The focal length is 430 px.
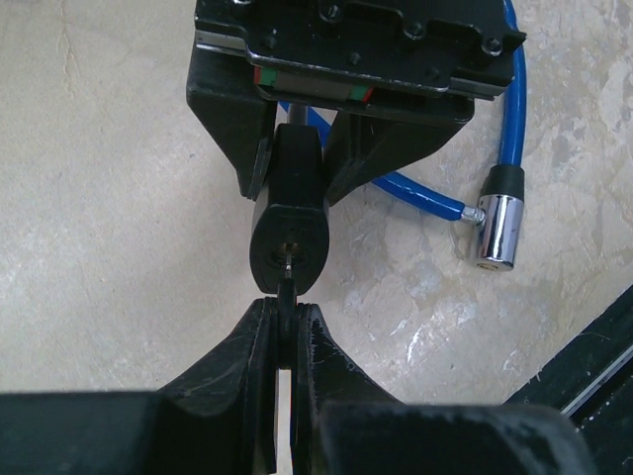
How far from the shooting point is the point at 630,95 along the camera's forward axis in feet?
0.947

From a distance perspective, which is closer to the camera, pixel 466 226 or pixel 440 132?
pixel 440 132

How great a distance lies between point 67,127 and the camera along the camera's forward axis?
0.768 ft

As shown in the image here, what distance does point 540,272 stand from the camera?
264mm

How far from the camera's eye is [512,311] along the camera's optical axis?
0.848 feet

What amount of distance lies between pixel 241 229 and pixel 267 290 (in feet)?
0.226

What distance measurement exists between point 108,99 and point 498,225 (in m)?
0.231

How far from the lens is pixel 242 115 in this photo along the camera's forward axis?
0.119 m

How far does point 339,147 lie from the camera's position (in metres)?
0.157

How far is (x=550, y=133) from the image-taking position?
0.907 ft

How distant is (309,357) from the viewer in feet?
0.301

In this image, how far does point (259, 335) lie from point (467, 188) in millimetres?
199

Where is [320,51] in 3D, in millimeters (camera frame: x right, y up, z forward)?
(1, 43, 99)

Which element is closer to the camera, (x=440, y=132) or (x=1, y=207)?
(x=440, y=132)

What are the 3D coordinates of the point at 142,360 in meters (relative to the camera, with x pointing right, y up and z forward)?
(-0.093, -0.066, 0.225)

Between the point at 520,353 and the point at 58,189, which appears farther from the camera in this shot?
the point at 520,353

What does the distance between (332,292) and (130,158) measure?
0.137m

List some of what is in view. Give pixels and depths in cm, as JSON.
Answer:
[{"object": "black padlock", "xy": [290, 213], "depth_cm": 15.0}, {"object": "key", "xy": [286, 297], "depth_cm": 14.0}, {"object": "short metal blade", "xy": [290, 265], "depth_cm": 16.7}]
